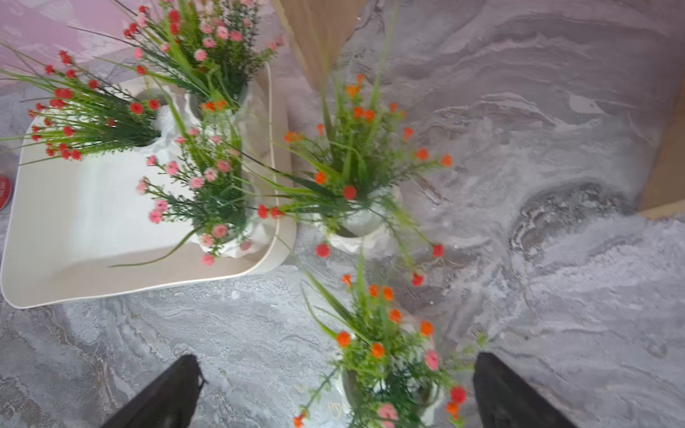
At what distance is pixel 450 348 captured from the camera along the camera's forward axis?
0.297m

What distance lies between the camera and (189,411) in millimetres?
91

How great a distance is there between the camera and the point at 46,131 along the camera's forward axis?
0.276 meters

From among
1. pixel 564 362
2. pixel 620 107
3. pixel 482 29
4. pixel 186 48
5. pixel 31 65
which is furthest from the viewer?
pixel 31 65

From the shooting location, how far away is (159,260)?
0.377 metres

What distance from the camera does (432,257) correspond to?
12.53 inches

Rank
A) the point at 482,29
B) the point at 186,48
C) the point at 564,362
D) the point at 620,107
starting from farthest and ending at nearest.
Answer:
the point at 482,29 > the point at 620,107 > the point at 564,362 > the point at 186,48

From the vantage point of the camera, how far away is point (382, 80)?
37.6 centimetres

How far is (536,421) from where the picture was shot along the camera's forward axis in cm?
7.0

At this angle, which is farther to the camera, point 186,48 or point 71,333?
point 71,333

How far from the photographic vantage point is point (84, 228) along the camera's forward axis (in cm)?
41.3

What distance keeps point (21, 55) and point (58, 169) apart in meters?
0.282

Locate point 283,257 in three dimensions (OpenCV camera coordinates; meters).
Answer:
(-0.068, 0.046, 0.326)

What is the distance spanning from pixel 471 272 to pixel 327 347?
0.173 meters

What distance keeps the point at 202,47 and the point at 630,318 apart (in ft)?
1.497

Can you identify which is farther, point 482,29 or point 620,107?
point 482,29

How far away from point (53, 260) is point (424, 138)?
0.522 m

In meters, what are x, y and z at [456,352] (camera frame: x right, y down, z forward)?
(0.115, 0.131, 0.295)

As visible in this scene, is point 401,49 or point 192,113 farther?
point 401,49

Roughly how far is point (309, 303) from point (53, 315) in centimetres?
38.2

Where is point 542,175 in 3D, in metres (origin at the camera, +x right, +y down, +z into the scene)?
(0.215, -0.039, 0.315)

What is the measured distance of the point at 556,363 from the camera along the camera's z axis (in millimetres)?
278

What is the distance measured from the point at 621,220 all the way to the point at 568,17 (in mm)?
231
